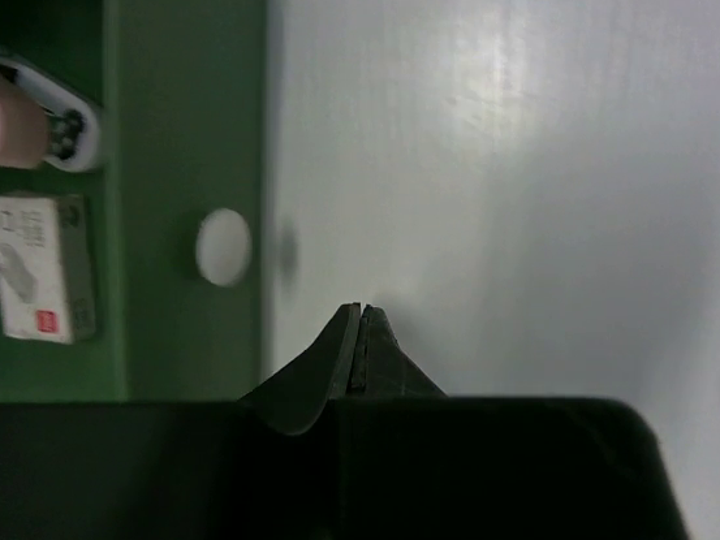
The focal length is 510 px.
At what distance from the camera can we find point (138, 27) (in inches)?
4.46

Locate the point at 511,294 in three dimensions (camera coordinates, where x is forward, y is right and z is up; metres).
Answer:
(0.157, 0.047, -0.008)

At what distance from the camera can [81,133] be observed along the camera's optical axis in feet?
0.60

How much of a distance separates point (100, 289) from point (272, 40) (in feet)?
0.38

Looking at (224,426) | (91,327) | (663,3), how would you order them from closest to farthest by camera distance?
(224,426)
(663,3)
(91,327)

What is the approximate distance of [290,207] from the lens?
0.17 meters

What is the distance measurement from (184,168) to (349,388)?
7.9 centimetres

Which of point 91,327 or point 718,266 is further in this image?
point 91,327

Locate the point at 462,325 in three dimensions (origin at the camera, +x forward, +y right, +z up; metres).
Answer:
(0.164, 0.033, -0.018)

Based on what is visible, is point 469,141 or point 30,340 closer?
point 469,141

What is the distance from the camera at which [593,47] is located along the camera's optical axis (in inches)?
5.38

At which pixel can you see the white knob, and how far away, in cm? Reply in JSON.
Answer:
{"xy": [223, 246], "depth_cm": 14.4}

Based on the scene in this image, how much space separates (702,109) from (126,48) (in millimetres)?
144

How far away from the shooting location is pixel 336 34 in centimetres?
15.9

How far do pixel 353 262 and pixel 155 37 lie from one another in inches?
3.42

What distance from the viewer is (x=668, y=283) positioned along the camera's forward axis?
14.2cm

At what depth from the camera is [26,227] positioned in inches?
7.40

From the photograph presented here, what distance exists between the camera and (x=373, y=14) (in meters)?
0.15
